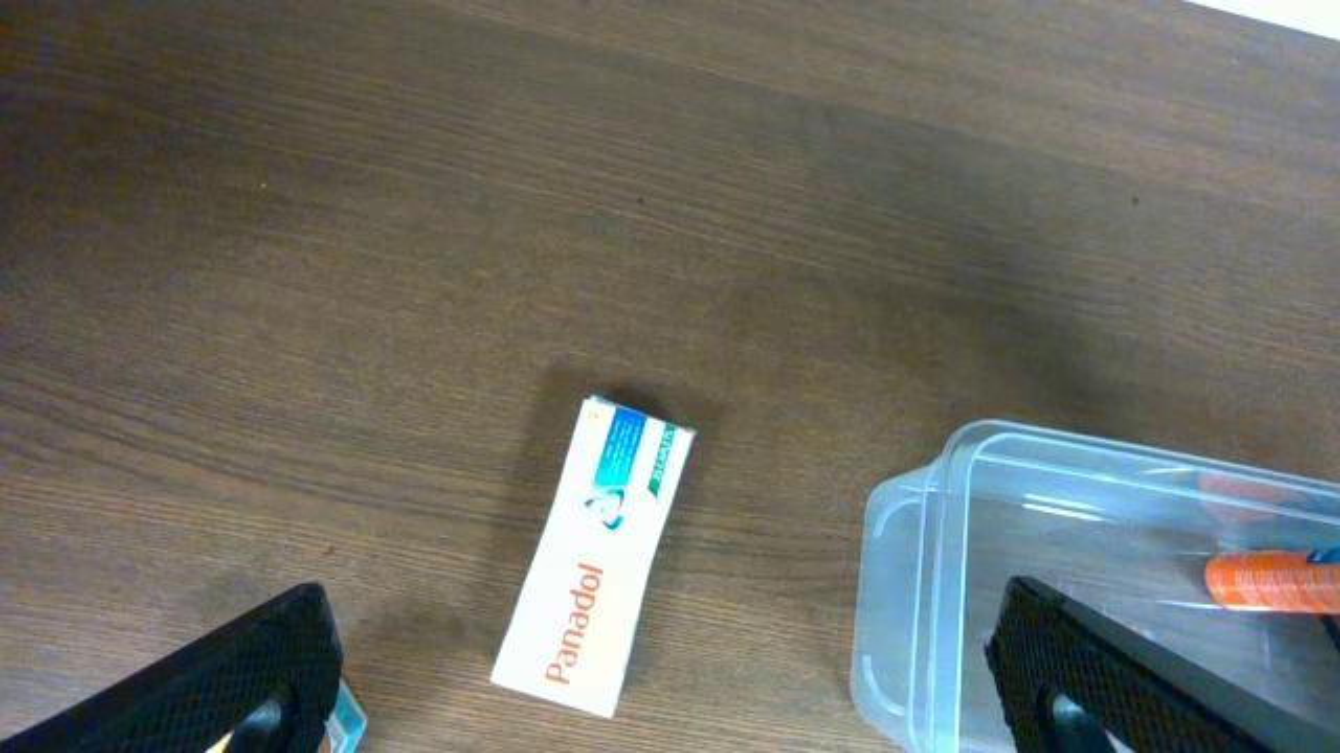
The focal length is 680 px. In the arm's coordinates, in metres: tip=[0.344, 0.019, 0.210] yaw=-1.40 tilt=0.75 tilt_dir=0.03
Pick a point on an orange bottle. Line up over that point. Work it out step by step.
Orange bottle: pixel (1267, 582)
Spot straight below the gripper: (609, 590)
Offset right in the picture ≈ 0.303 m
Offset up in the picture ≈ 0.005 m
Picture right, in the arm's axes = (cos(yaw), sin(yaw)) = (cos(-1.40), sin(-1.40)) = (0.170, -0.985)
Picture up, in the arm's axes = (-sin(yaw), cos(yaw)) = (0.985, 0.170)
Move = offset right × picture right + offset up × picture up = 0.303 × (0.170, -0.985) + 0.005 × (0.985, 0.170) = (0.056, -0.298) m
Goal = tip + move = (0.344, 0.019) + (0.056, -0.298) = (0.400, -0.279) m
Length of the move = √(0.056² + (-0.298)²) = 0.303 m
Already lined up (within 0.02 m)? 0.303 ≥ 0.02, so no
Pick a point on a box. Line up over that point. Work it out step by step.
Box: pixel (560, 662)
Spot straight below the gripper: (609, 590)
Offset right in the picture ≈ -0.018 m
Offset up in the picture ≈ -0.027 m
Picture right, in the arm's axes = (cos(yaw), sin(yaw)) = (cos(-1.40), sin(-1.40)) = (0.170, -0.985)
Picture up, in the arm's axes = (-sin(yaw), cos(yaw)) = (0.985, 0.170)
Move = offset right × picture right + offset up × picture up = -0.018 × (0.170, -0.985) + (-0.027) × (0.985, 0.170) = (-0.030, 0.013) m
Goal = tip + move = (0.344, 0.019) + (-0.030, 0.013) = (0.314, 0.032) m
Length of the move = √((-0.030)² + 0.013²) = 0.033 m
Already lined up (within 0.02 m)? 0.033 ≥ 0.02, so no
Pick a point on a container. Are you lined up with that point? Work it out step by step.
Container: pixel (1100, 515)
Spot straight below the gripper: (609, 590)
Offset right in the picture ≈ 0.251 m
Offset up in the picture ≈ 0.037 m
Picture right, in the arm's axes = (cos(yaw), sin(yaw)) = (cos(-1.40), sin(-1.40)) = (0.170, -0.985)
Picture up, in the arm's axes = (-sin(yaw), cos(yaw)) = (0.985, 0.170)
Move = offset right × picture right + offset up × picture up = 0.251 × (0.170, -0.985) + 0.037 × (0.985, 0.170) = (0.079, -0.241) m
Goal = tip + move = (0.344, 0.019) + (0.079, -0.241) = (0.423, -0.222) m
Length of the move = √(0.079² + (-0.241)²) = 0.254 m
Lined up (within 0.02 m)? 0.254 ≥ 0.02, so no
